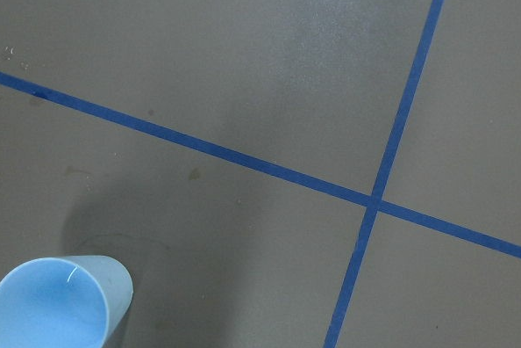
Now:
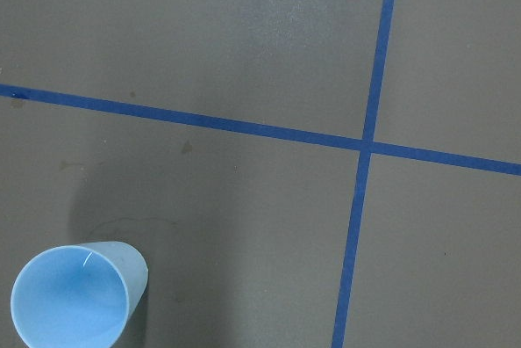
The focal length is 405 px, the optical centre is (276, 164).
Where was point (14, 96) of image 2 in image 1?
[34, 94]
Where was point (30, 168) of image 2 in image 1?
[36, 168]
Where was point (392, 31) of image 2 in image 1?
[417, 93]
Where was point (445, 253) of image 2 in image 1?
[436, 326]
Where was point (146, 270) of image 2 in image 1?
[132, 291]
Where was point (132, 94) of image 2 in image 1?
[150, 112]
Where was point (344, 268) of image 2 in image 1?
[331, 324]
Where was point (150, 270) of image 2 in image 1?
[135, 291]
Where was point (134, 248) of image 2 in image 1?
[124, 266]
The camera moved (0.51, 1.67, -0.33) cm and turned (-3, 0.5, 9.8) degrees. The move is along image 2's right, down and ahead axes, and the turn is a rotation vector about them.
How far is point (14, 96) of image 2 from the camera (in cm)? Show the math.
Match in image 1: (34, 94)
Lens distortion: small
Without the rotation = (34, 94) rotated by (3, -0.5, -9.8) degrees = (17, 115)
Parallax in y = 115 - 96 = 19 px
Pixels from centre = 115 - 164 = -49 px
Depth = (focal length * move down - pixels from centre * move ahead) / parallax = (405 * 1.67 - (-49) * (-0.33)) / 19 = (676.35 - 16.17) / 19 = 660.18 / 19 = 34.7 cm
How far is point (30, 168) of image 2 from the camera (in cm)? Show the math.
Match in image 1: (36, 168)
Lens distortion: small
Without the rotation = (36, 168) rotated by (3, -0.5, -9.8) degrees = (34, 188)
Parallax in y = 188 - 168 = 20 px
Pixels from centre = 188 - 164 = 24 px
Depth = (focal length * move down - pixels from centre * move ahead) / parallax = (405 * 1.67 - 24 * (-0.33)) / 20 = (676.35 - (-7.92)) / 20 = 684.27 / 20 = 34.2 cm
